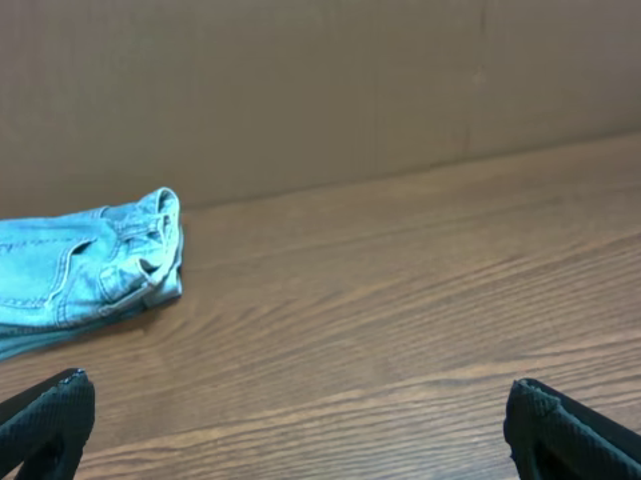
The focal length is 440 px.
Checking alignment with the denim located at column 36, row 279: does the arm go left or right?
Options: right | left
left

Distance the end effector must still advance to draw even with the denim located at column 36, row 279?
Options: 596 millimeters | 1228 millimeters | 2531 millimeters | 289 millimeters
289 millimeters

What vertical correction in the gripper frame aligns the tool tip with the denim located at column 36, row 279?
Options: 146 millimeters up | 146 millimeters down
146 millimeters down

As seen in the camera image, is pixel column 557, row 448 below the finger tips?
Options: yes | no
yes

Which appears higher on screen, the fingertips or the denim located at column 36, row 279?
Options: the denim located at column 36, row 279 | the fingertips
the denim located at column 36, row 279

